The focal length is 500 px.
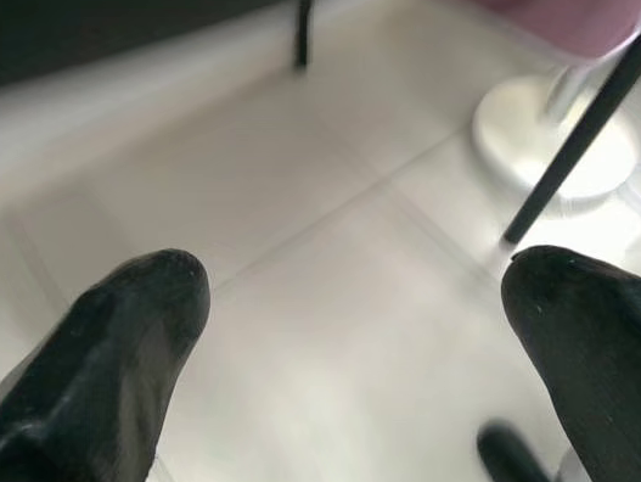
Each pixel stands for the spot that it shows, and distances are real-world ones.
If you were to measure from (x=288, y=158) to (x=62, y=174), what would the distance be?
15.99 inches

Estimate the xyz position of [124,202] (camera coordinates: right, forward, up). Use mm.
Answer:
(-339, 849, 66)

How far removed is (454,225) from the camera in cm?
87.6

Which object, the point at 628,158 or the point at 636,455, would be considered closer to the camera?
the point at 636,455

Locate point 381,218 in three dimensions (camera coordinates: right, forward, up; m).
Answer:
(0.108, 0.878, 0.040)

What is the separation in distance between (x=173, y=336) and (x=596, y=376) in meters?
0.067

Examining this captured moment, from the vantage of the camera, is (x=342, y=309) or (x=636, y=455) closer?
(x=636, y=455)

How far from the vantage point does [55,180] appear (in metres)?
0.867

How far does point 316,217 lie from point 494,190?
33.8cm

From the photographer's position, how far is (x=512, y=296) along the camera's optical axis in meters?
0.099

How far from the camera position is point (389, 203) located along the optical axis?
89.6 cm

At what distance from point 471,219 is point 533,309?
0.825m

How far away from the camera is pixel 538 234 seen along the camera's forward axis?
913 millimetres

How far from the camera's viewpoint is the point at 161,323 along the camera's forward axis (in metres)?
0.079

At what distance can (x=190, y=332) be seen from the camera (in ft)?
0.302

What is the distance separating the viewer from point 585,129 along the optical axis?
24.04 inches

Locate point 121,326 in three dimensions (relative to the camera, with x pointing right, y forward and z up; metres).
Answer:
(-0.027, 0.067, -0.012)

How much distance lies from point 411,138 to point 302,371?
1.652 ft

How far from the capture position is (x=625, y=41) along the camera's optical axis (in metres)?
0.486

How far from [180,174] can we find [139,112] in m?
0.187
